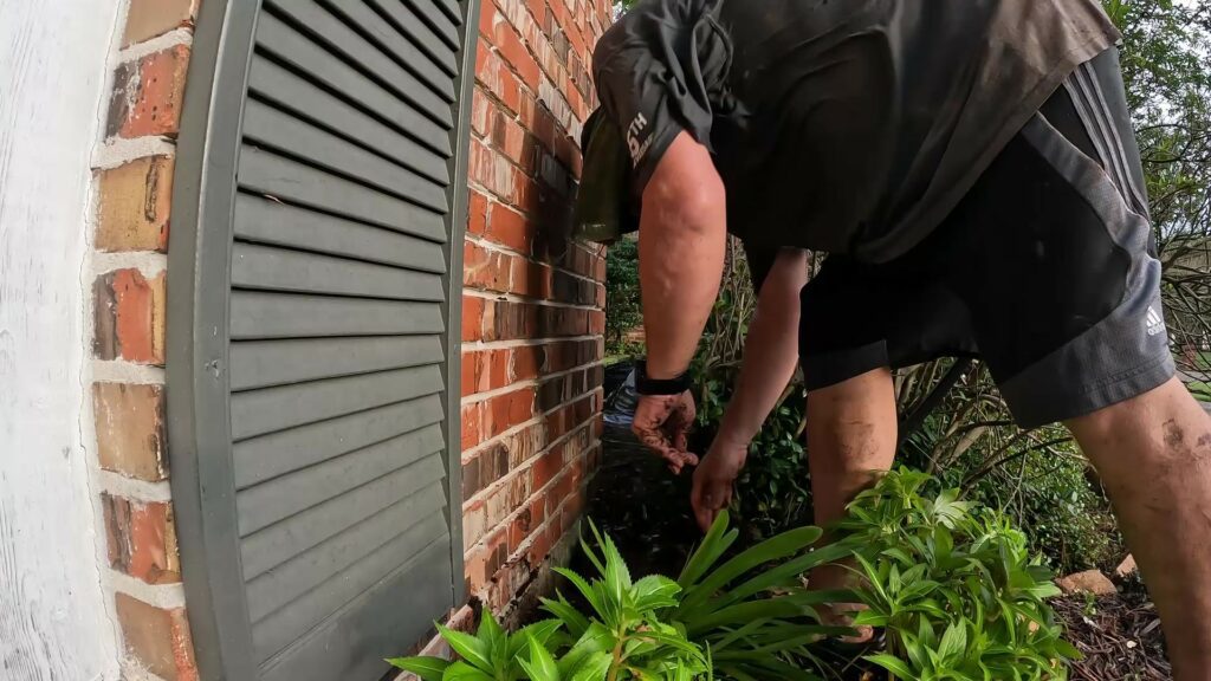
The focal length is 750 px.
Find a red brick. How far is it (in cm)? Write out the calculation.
Location: (135, 205)
Opposite edges: (121, 250), (150, 156)
Size in the image = √((150 - 121)² + (250 - 156)²) = 98 px
True size ≈ 8.1 cm
Distance = focal length · true size / size in the image = 750 · 8.1 / 98 = 62.0 cm
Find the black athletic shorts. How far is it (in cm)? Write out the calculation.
Location: (1018, 272)
Opposite edges: (808, 388), (1146, 199)
Size in the image = √((1146 - 808)² + (388 - 199)²) = 387 px
True size ≈ 46.4 cm
Distance = focal length · true size / size in the image = 750 · 46.4 / 387 = 89.9 cm
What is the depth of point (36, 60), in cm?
59.6
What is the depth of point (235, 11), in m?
0.62
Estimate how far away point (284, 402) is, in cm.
70.4
